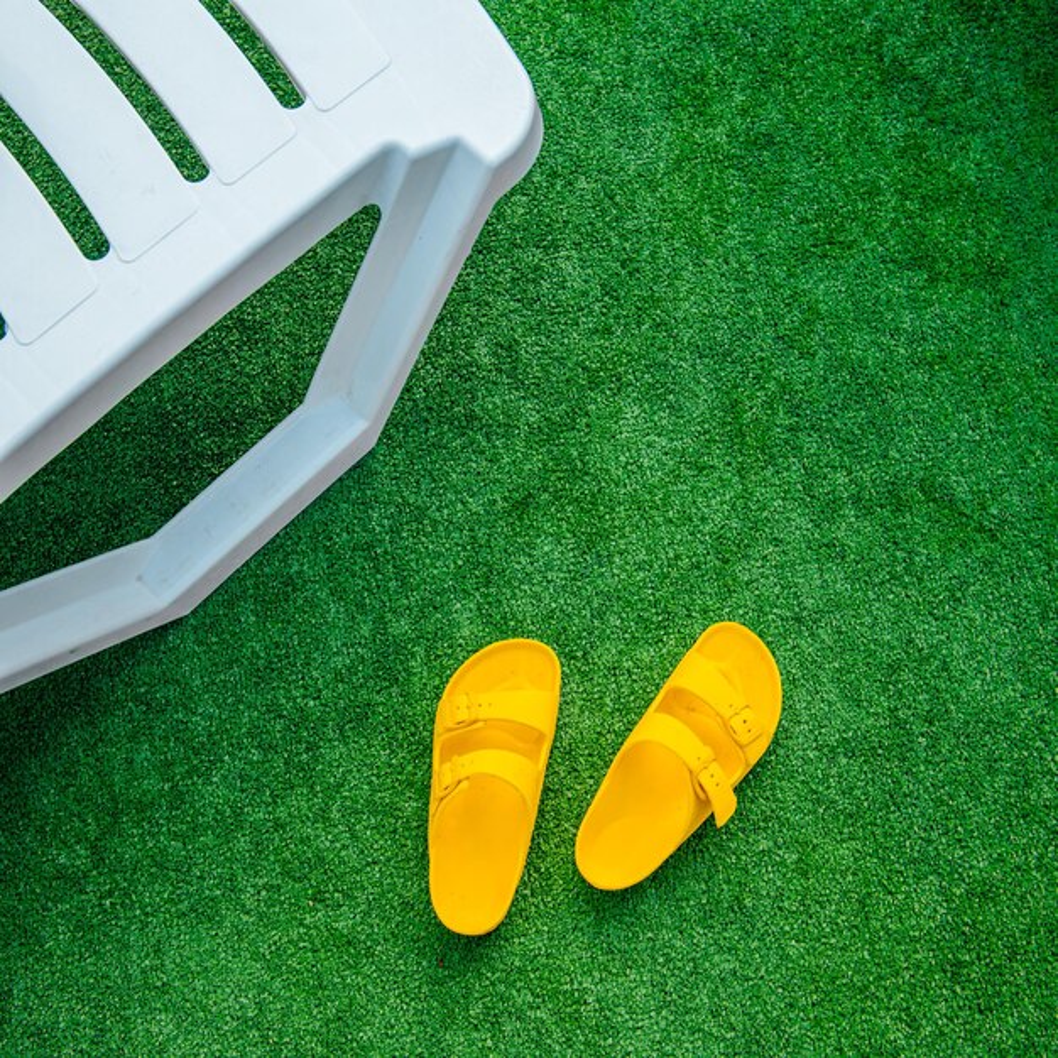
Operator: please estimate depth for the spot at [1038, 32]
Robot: 1.46 m
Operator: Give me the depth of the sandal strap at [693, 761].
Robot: 1.36 m
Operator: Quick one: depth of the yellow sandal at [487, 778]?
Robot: 1.37 m
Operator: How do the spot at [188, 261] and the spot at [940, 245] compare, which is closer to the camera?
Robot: the spot at [188, 261]
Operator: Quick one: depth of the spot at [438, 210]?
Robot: 1.13 m
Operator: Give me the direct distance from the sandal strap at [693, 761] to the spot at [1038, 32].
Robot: 0.74 m
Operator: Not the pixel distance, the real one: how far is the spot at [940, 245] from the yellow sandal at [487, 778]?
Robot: 0.63 m
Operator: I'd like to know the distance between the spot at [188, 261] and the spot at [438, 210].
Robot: 0.18 m
